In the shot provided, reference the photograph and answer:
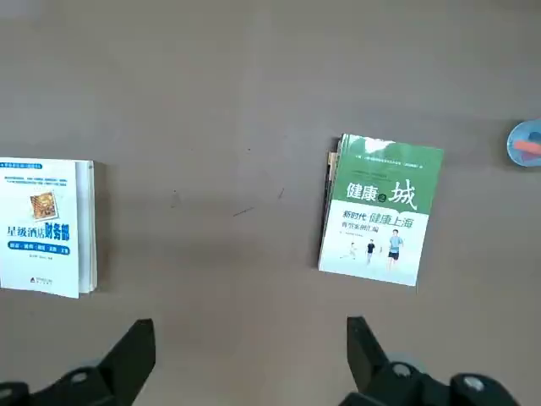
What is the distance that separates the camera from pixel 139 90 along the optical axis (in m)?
0.575

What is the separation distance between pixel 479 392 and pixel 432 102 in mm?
593

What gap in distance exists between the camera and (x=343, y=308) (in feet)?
2.037

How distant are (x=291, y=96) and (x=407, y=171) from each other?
23.9 cm

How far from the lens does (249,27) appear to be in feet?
1.850

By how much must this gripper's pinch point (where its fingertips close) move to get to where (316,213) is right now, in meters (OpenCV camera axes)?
(0.091, -0.038, 0.445)

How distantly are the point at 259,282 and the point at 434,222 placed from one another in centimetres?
34.2

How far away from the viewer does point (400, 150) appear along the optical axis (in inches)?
21.58

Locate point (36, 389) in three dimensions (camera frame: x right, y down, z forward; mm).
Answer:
(-459, 362, 637)

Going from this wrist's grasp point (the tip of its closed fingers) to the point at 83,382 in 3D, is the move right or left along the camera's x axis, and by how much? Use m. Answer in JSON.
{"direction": "left", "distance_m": 0.045}

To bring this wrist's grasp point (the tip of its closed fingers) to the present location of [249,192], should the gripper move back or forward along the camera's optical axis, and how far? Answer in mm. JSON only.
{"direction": "forward", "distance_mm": 440}

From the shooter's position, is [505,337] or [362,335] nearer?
[362,335]

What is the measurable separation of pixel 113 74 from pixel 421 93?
0.545m

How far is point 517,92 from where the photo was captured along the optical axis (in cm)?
57.8

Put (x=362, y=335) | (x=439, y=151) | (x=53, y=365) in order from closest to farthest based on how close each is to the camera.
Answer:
(x=362, y=335) < (x=439, y=151) < (x=53, y=365)

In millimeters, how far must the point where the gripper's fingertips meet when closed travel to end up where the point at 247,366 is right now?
546

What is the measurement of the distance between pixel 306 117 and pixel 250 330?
41.0 centimetres

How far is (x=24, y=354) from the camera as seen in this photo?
0.629 meters

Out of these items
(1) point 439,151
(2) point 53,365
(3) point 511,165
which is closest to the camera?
(1) point 439,151

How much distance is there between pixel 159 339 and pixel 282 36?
60.3cm

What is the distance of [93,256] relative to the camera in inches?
23.72

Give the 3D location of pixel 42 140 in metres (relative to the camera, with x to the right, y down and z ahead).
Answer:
(-0.412, -0.114, 0.583)

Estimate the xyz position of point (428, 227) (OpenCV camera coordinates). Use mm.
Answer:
(292, 44, 605)

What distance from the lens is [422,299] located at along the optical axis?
62.0cm

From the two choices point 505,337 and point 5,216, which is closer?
point 5,216

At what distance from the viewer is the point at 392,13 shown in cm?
56.2

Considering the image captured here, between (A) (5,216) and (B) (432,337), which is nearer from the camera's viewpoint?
(A) (5,216)
